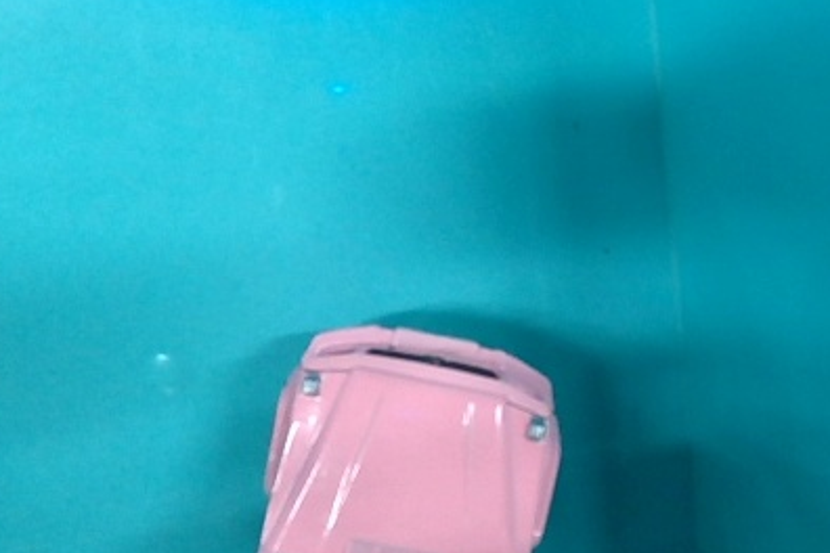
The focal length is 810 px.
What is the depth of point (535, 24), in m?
0.16
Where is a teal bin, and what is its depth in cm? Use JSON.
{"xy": [724, 133], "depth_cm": 14.7}
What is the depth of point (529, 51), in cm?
16.0
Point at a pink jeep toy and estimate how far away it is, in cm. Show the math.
Position in the image: (411, 468)
Edges: (267, 482), (535, 542)
Span in the image = sqrt((535 - 267)^2 + (542 - 482)^2) = 275 px
Real span ≈ 4.7 cm
Distance from the camera = focal length * real span / span in the image = 810 * 4.7 / 275 = 13.8 cm
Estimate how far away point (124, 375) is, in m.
0.17
